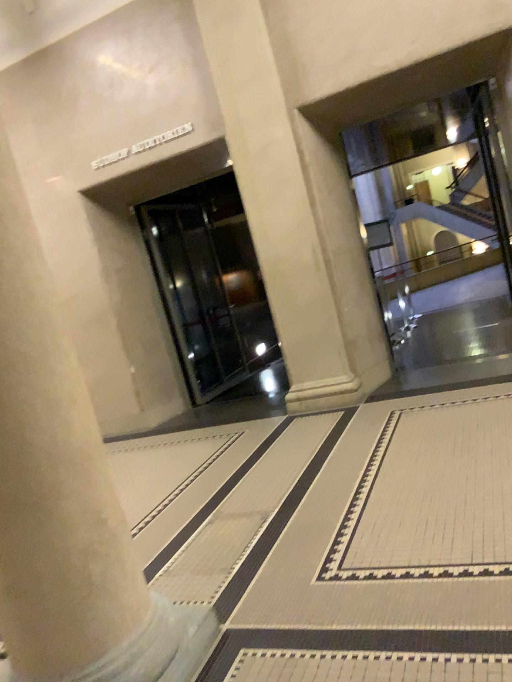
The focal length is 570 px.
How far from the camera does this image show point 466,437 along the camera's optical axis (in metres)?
3.69

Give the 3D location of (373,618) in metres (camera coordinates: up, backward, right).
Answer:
(-1.09, -2.18, 0.45)

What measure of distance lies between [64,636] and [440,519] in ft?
5.75

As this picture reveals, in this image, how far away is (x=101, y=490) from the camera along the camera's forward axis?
81.1 inches

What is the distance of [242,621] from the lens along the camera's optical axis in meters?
2.37

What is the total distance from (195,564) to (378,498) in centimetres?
106

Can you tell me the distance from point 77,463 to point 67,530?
0.22 m

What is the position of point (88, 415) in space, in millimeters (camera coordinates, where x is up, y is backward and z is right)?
(-297, -2064, -603)

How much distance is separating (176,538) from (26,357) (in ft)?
5.98

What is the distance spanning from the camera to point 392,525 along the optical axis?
2836 mm

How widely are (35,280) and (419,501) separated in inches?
87.0

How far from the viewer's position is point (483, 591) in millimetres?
2172

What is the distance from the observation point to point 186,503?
3807mm

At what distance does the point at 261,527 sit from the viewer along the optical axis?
10.5 ft

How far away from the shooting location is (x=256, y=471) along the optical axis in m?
4.08

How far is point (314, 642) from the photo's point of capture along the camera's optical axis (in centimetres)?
213

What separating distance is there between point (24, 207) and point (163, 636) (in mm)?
1608

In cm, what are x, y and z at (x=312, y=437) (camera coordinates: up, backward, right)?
(-82, -453, 46)
